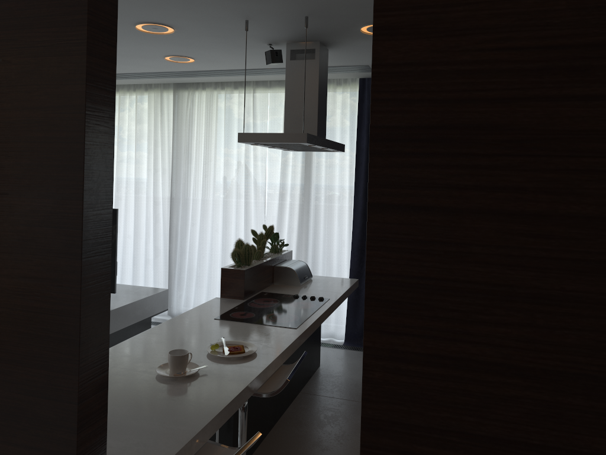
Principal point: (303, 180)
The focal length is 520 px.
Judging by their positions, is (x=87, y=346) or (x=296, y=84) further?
(x=296, y=84)

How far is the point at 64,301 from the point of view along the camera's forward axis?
1.21 meters

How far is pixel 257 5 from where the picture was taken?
2.93 meters

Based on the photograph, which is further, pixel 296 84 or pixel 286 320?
pixel 296 84

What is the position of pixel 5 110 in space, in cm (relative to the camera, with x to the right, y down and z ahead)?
(-72, -17, 126)

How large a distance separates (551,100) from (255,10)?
2.38 metres

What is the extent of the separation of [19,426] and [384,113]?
3.70ft

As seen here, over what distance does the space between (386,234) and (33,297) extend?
852mm

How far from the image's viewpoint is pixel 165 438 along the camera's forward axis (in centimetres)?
167

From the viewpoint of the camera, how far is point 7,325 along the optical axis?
1.26m

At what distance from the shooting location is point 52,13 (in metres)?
1.22

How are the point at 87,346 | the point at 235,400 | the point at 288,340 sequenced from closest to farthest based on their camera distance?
the point at 87,346 < the point at 235,400 < the point at 288,340

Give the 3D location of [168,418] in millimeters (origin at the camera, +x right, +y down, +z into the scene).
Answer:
(-461, 817, 1799)

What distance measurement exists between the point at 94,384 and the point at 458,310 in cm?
88

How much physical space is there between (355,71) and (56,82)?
3653 mm

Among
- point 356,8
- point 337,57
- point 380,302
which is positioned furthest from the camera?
point 337,57

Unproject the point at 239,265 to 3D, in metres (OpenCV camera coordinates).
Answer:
(-0.44, 0.58, 3.61)

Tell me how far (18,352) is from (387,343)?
0.89 meters

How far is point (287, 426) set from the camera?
3344 millimetres

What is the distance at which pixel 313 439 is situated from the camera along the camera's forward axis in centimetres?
320

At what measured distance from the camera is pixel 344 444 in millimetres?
3152

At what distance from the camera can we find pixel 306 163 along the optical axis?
17.0ft
